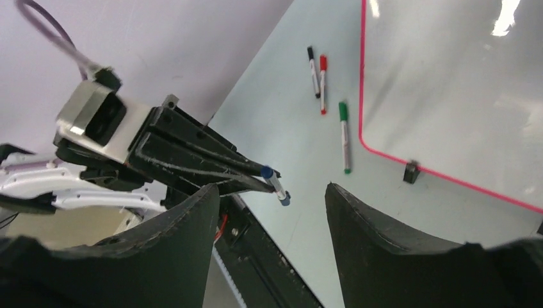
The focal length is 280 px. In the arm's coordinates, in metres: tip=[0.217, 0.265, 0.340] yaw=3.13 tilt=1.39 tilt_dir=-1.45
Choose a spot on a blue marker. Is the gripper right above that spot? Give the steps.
Blue marker: pixel (266, 171)
Where the gripper would land: (413, 250)
Error right in the image ~ -0.054 m
Error up in the image ~ 0.043 m
Image right, in the arm's axes = (cos(yaw), sin(yaw)) = (cos(3.13), sin(3.13)) = (-1.000, 0.012)
Image up, in the arm's axes = (-sin(yaw), cos(yaw)) = (-0.012, -1.000)
Move = error right * image right + error up * image up = -0.054 * (-1.000, 0.012) + 0.043 * (-0.012, -1.000) = (0.053, -0.044) m
New position = tip + move = (0.217, 0.265) + (0.053, -0.044) = (0.270, 0.221) m
Length of the move = sqrt(0.053**2 + (-0.044)**2) = 0.069 m
Lined up (within 0.02 m)? 0.069 >= 0.02, so no
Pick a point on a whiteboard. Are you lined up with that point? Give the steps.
Whiteboard: pixel (451, 76)
Where the gripper would land: (413, 250)
Error right in the image ~ 0.103 m
Error up in the image ~ 0.165 m
Image right, in the arm's axes = (cos(yaw), sin(yaw)) = (cos(3.13), sin(3.13)) = (-1.000, 0.012)
Image up, in the arm's axes = (-sin(yaw), cos(yaw)) = (-0.012, -1.000)
Move = error right * image right + error up * image up = 0.103 * (-1.000, 0.012) + 0.165 * (-0.012, -1.000) = (-0.105, -0.164) m
New position = tip + move = (0.217, 0.265) + (-0.105, -0.164) = (0.112, 0.101) m
Length of the move = sqrt((-0.105)**2 + (-0.164)**2) = 0.195 m
Lined up (within 0.02 m)? 0.195 >= 0.02, so no
